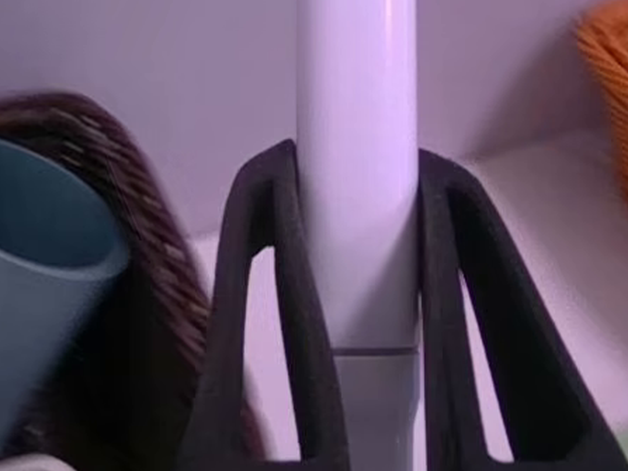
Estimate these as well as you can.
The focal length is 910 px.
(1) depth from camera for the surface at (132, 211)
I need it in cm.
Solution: Around 29.8 cm.
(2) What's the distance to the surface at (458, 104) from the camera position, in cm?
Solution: 43.9 cm from the camera.
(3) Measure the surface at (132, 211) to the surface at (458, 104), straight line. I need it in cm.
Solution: I get 19.9 cm.
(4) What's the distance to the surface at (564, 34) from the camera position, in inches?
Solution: That's 17.2 in.
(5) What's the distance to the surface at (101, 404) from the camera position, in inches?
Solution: 13.8 in, roughly.
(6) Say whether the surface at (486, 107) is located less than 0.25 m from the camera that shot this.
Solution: no
